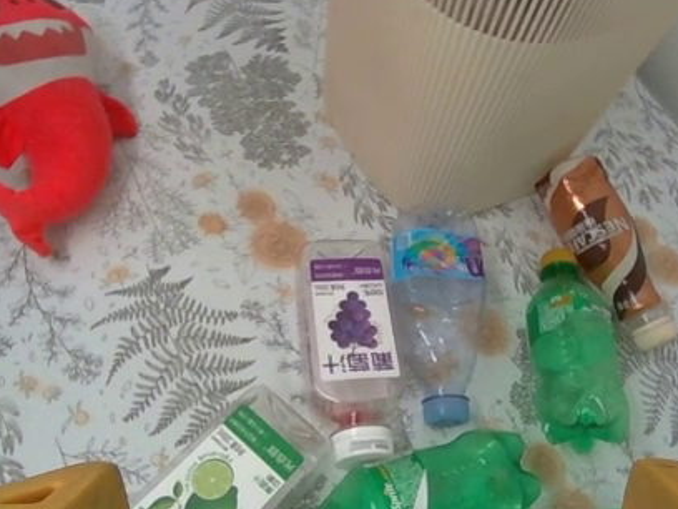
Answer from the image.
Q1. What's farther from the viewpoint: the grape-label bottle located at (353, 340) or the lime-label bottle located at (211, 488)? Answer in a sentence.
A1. My answer is the grape-label bottle.

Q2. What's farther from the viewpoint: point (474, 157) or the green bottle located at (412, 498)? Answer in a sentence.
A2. My answer is point (474, 157).

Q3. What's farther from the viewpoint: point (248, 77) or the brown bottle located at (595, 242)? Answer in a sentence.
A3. My answer is point (248, 77).

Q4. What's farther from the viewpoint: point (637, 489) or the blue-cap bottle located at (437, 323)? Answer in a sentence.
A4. My answer is the blue-cap bottle located at (437, 323).

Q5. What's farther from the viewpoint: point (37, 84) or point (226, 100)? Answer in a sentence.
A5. My answer is point (226, 100).

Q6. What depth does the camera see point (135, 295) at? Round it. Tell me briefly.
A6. Depth: 48 cm.

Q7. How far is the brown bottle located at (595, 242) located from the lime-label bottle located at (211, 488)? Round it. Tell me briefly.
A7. Around 34 cm.

